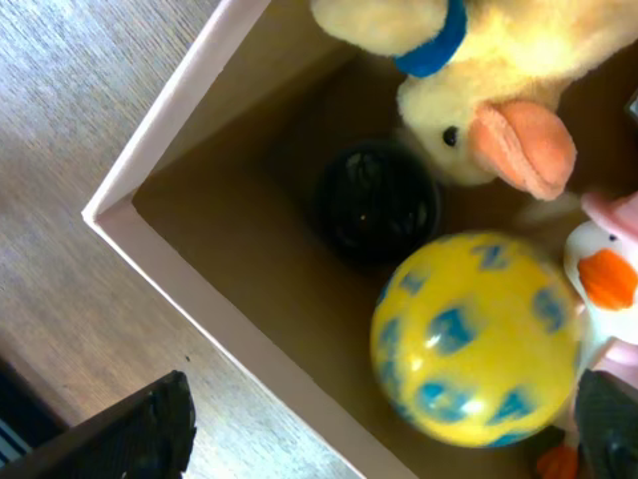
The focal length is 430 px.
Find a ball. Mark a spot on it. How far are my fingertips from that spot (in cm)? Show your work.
Where the fingertips would meet: at (383, 396), depth: about 9.5 cm
Ball: at (475, 331), depth: about 12.1 cm
Forward = object depth - fingertip depth = 12.1 - 9.5 = 2.6 cm
Right of the fingertips: about 2.6 cm
Down from the fingertips: about -0.8 cm
Total distance = sqrt(forward^2 + right^2 + down^2) = sqrt(2.6^2 + 2.6^2 + (-0.8)^2) = 3.8 cm
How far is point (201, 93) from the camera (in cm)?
9.8
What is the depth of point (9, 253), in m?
0.251
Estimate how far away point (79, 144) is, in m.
0.218
